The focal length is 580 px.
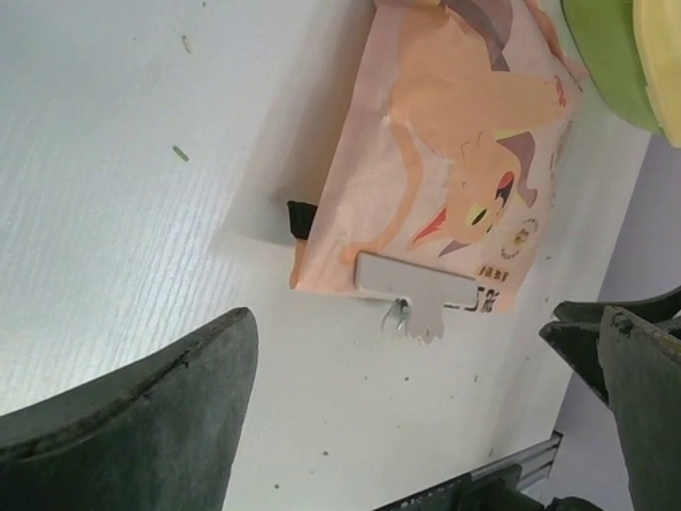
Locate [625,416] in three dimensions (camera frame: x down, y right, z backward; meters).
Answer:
(0.036, 0.063, -0.120)

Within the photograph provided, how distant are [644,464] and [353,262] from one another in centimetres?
19.8

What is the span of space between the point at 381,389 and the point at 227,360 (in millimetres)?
292

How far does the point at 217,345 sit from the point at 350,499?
337mm

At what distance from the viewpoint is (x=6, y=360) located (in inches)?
8.31

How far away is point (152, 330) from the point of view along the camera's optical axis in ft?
0.82

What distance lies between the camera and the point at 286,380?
0.33 metres

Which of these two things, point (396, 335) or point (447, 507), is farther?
point (447, 507)

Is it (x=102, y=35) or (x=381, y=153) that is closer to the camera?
(x=102, y=35)

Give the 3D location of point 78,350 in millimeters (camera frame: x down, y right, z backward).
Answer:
(35, -95, -229)

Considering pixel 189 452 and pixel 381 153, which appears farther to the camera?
pixel 381 153

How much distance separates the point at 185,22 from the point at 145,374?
0.16 m

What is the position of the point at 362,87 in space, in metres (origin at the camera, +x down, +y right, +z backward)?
(-0.081, 0.012, -0.280)

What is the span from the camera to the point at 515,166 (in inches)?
14.22

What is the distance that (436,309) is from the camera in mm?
364

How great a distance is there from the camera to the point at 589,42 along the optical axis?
470mm

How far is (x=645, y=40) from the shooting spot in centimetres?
40.3

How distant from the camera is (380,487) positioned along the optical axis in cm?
45.5

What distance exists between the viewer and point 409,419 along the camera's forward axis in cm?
45.9

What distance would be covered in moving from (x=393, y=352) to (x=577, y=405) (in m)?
0.64

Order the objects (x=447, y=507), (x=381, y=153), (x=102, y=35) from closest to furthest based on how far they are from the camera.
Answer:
1. (x=102, y=35)
2. (x=381, y=153)
3. (x=447, y=507)

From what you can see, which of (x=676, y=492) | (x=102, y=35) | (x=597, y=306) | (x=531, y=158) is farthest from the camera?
(x=597, y=306)

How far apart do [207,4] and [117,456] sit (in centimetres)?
18.5
